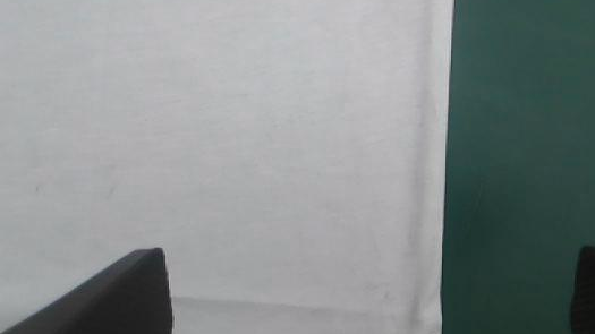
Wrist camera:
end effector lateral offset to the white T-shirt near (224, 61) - 0.064 m left
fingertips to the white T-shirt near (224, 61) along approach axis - 0.147 m
